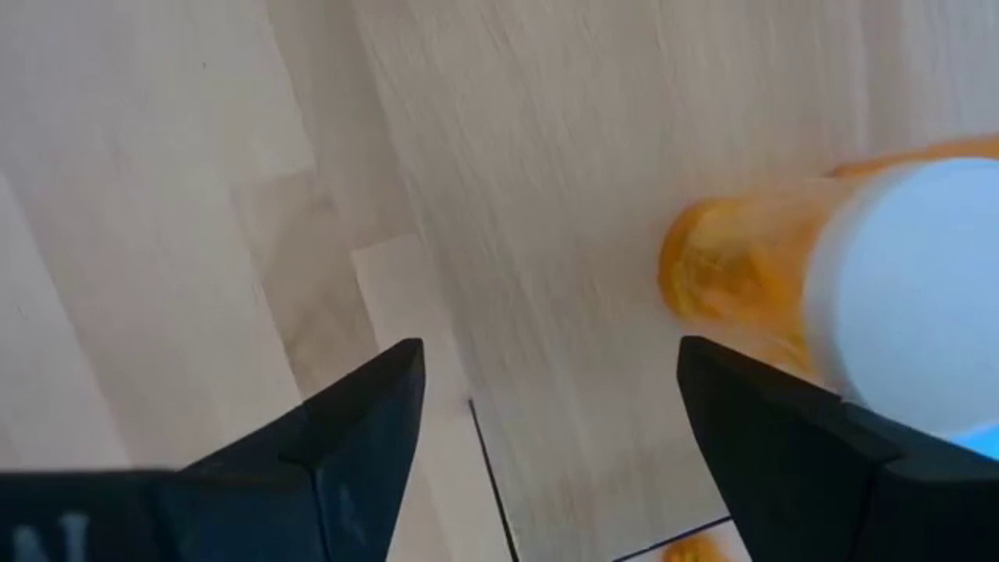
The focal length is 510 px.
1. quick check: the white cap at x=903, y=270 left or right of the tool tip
right
